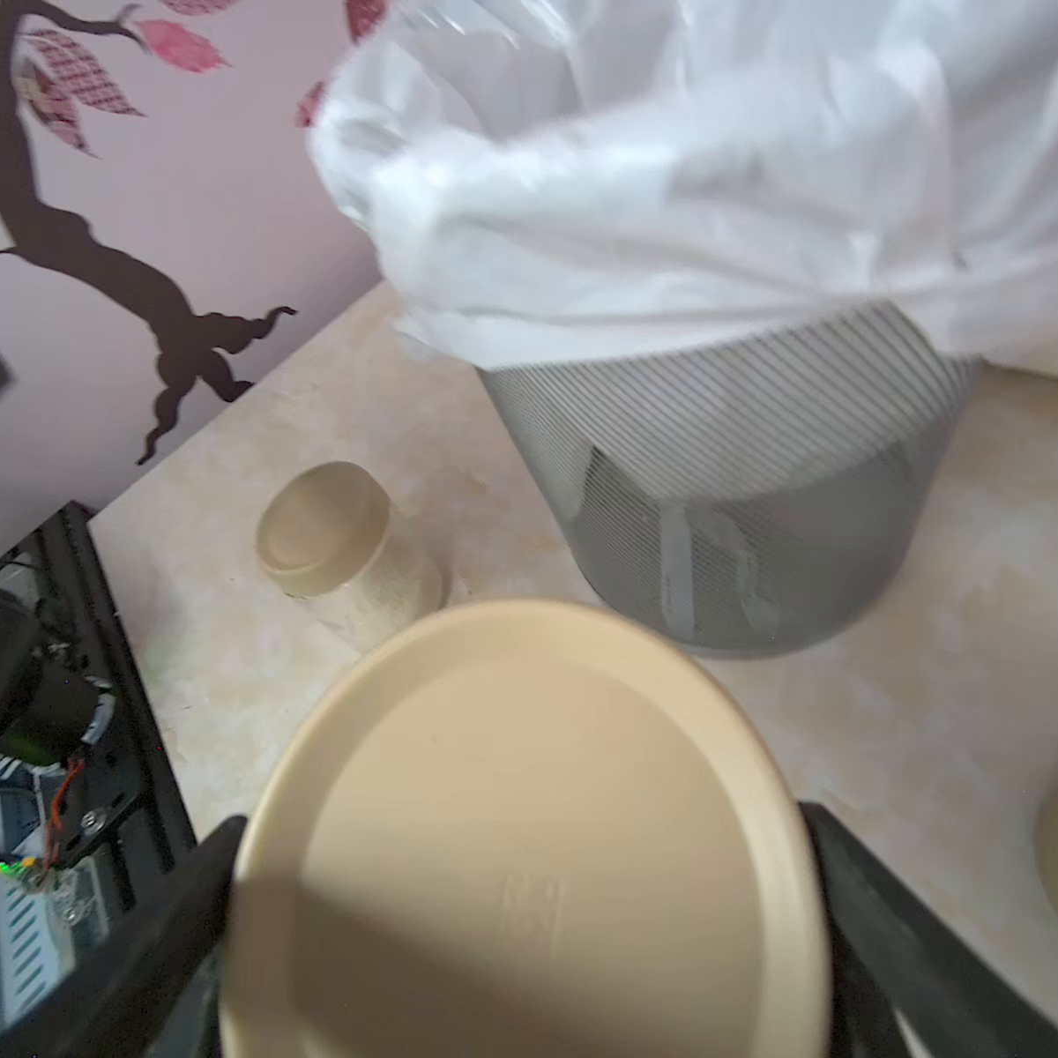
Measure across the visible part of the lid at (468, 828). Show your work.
Actual span ≈ 8.0 cm
Opposite edges: (247, 828), (807, 828)
Span in the image = 807 - 247 = 560 px
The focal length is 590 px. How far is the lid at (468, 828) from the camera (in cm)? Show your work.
Distance from the camera = focal length * actual span / span in the image = 590 * 8.0 / 560 = 8.4 cm
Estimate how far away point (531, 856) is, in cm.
8.5
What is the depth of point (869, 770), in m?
0.296
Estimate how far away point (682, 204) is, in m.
0.125
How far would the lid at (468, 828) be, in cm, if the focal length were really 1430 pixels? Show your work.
Distance from the camera = focal length * actual span / span in the image = 1430 * 8.0 / 560 = 20.4 cm
